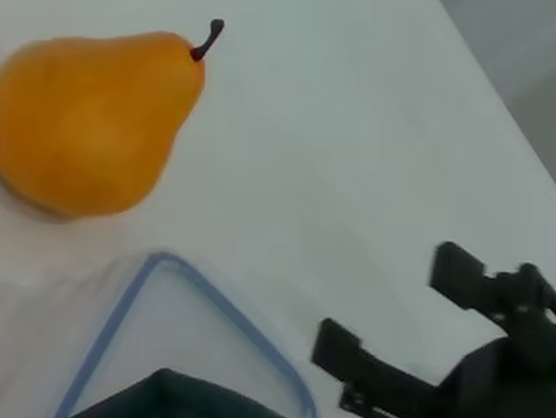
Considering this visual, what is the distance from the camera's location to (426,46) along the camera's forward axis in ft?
2.660

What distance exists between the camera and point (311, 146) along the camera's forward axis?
629 millimetres

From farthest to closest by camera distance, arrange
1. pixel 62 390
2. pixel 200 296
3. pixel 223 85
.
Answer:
1. pixel 223 85
2. pixel 200 296
3. pixel 62 390

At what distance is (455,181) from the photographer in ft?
2.424

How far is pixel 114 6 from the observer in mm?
555

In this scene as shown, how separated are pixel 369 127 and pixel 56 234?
0.279 meters

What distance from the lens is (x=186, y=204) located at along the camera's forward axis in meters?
0.524

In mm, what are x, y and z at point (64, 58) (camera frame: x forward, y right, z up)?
(424, -78, 55)

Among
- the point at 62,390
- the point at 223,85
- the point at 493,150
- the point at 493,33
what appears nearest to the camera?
the point at 62,390

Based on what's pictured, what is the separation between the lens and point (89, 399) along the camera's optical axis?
424 mm

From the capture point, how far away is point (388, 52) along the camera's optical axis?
75.9 centimetres

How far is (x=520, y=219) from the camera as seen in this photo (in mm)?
783

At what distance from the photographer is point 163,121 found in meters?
0.433

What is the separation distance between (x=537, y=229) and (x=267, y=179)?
11.07 inches

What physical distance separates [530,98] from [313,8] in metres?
1.005

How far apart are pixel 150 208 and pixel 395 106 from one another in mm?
267

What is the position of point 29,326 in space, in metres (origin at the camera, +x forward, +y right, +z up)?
(0.420, -0.089, -0.042)

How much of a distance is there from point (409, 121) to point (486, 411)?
32.5 cm

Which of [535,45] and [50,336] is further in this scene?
[535,45]

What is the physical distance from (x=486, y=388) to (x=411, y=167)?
0.939 ft

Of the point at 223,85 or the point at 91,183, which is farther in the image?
the point at 223,85

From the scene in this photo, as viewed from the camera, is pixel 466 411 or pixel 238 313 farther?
pixel 238 313

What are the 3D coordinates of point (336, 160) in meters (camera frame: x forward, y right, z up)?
(0.641, 0.032, 0.027)
